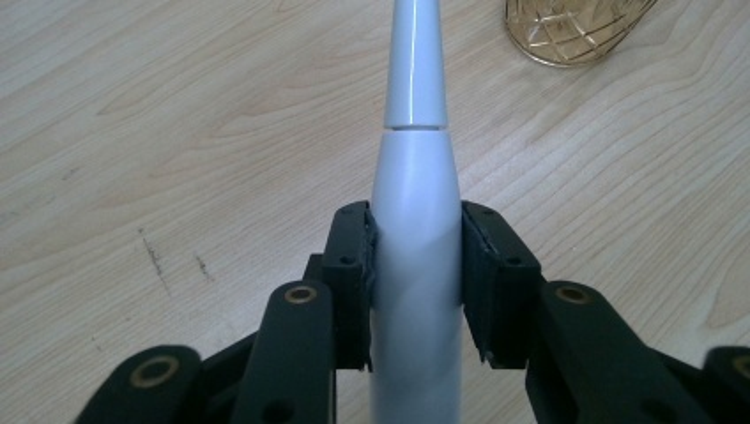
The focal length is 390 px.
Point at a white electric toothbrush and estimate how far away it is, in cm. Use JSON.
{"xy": [414, 386], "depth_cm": 9.5}
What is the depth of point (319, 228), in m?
0.203
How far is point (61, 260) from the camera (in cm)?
20.5
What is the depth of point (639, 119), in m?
0.210
